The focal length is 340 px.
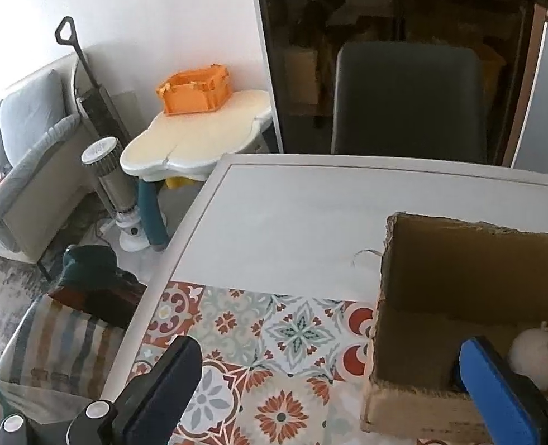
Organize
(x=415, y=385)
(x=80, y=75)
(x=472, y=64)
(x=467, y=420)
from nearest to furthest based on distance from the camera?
(x=467, y=420) < (x=415, y=385) < (x=472, y=64) < (x=80, y=75)

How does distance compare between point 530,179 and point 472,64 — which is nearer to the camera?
point 530,179

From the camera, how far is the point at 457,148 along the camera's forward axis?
2.519 ft

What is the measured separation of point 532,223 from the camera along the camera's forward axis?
411mm

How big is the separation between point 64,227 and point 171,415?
2.078 meters

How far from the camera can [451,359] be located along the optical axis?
0.299 meters

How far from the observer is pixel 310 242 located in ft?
1.528

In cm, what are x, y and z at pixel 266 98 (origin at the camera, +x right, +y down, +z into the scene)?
(-4.6, -53.2, 141.3)

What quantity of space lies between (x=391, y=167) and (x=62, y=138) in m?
1.687

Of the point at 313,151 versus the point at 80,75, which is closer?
the point at 313,151

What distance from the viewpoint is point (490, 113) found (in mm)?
994

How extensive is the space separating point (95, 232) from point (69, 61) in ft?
3.246

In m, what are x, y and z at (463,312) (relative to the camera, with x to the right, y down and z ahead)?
(0.200, 0.096, 0.315)

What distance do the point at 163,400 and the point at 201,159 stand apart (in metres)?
1.122

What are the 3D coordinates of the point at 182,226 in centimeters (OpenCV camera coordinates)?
(-14.7, 0.6, 53.9)

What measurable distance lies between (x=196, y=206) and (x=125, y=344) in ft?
0.847

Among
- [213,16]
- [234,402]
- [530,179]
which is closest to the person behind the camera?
[234,402]

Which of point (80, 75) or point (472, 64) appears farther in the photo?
point (80, 75)

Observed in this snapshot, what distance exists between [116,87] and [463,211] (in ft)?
6.131

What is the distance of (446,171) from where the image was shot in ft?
1.705

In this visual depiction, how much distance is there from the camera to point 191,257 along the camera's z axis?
0.487 meters

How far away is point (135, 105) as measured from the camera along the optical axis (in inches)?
68.79

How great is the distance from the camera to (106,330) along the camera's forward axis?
46.6 centimetres
